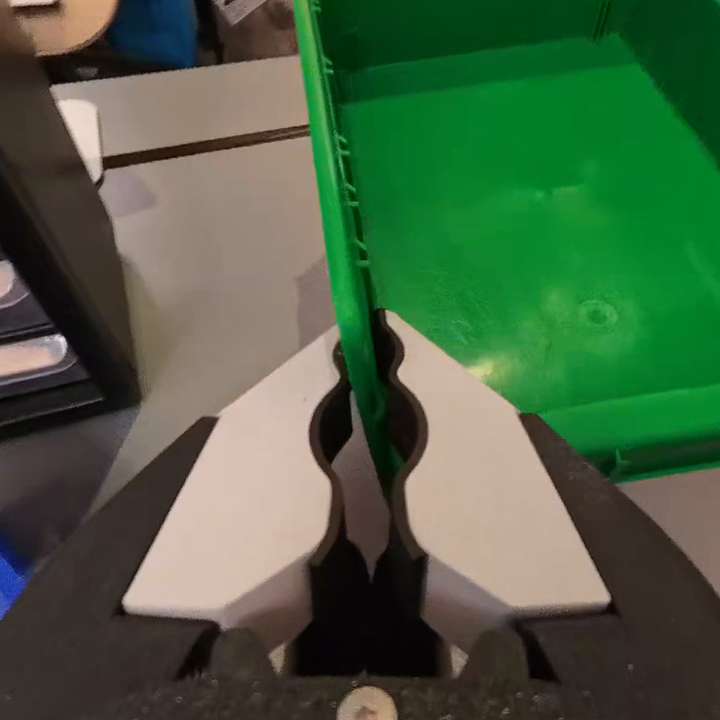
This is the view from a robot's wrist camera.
The 3D distance between the green bin @ (619, 227) and the grey table @ (217, 240) comes to 276 mm.
The green bin @ (619, 227) lies at roughly 237 mm from the camera.
Seen from the camera, of point (383, 542) and the grey table @ (217, 240) the further one is the grey table @ (217, 240).
The actual distance between point (383, 542) and point (506, 306) is close to 126 mm.
The range from the camera to point (684, 365) is 200 mm.
The 3D distance between point (177, 448) and point (149, 202) comes to 381 mm.
Comparing point (149, 202) with point (506, 306), the nearer to the camera is point (506, 306).
